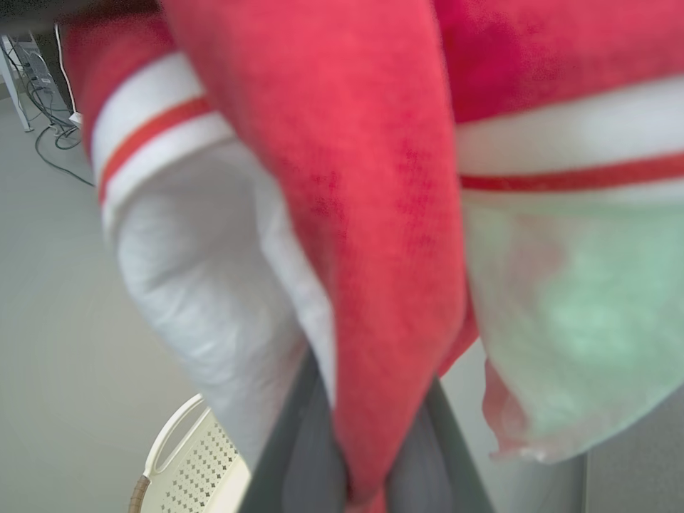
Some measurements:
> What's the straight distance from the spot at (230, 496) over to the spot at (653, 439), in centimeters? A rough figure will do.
approx 50 cm
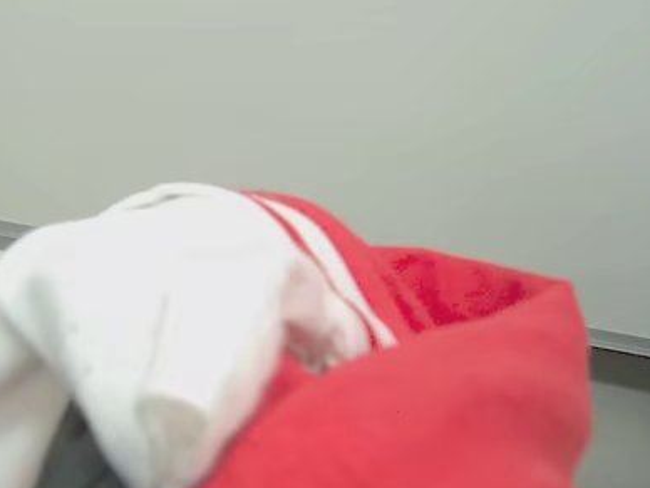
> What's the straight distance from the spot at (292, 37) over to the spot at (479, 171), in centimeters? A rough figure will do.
approx 19 cm
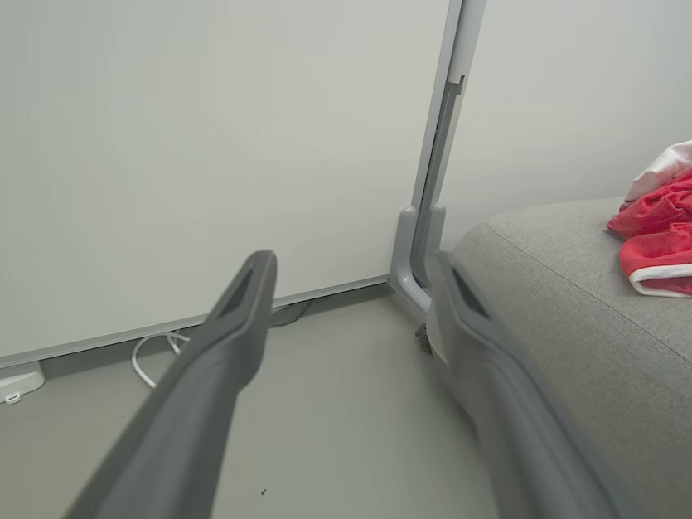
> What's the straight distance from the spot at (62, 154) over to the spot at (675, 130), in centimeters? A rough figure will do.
approx 149 cm
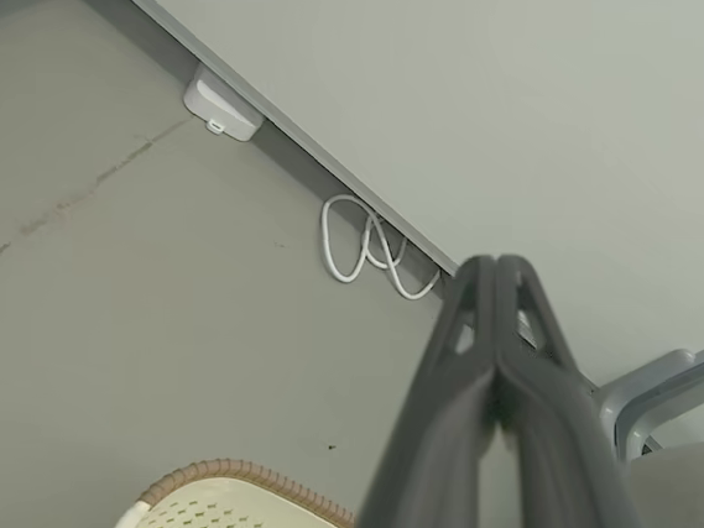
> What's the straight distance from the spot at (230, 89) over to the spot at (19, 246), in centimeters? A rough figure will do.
approx 32 cm
